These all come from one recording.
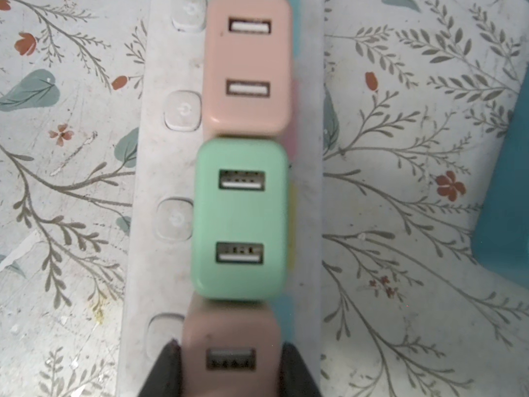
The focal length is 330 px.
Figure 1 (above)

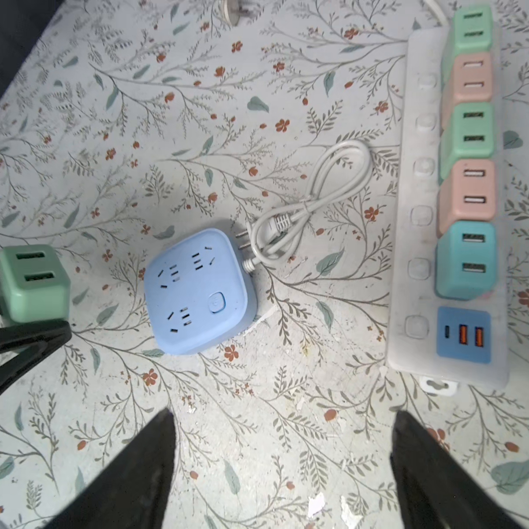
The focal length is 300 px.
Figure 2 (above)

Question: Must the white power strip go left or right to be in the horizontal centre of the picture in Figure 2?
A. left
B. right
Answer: A. left

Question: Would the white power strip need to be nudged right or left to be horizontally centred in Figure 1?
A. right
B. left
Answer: A. right

